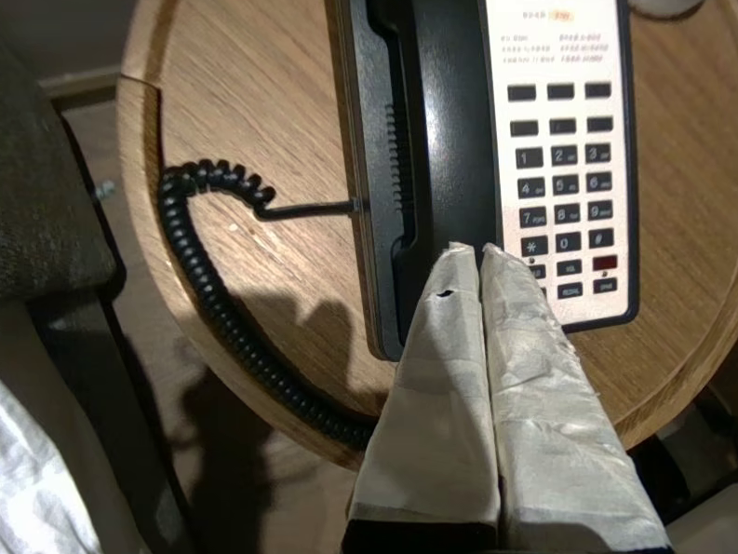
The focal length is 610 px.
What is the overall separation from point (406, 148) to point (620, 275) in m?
0.15

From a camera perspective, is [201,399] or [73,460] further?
[201,399]

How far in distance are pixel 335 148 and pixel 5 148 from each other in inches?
11.19

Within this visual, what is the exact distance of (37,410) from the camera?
0.46 metres

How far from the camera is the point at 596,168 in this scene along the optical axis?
0.32 metres

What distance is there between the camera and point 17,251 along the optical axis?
42.7 centimetres

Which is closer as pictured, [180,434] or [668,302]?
[668,302]

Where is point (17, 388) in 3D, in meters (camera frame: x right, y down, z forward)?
(-0.242, 0.078, 0.437)

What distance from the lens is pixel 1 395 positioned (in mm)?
284

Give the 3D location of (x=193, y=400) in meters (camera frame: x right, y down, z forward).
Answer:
(-0.255, 0.183, 0.908)

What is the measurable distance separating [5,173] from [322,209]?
26.9 centimetres

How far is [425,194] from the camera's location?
27.5 centimetres

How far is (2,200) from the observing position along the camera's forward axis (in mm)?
430

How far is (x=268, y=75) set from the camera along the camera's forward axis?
33.8 cm

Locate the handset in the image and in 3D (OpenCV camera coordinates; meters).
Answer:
(438, 119), at (0.032, -0.071, 0.273)

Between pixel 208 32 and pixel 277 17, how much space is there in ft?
0.12

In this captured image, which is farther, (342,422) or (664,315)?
(664,315)

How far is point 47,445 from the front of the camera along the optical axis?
0.31 meters
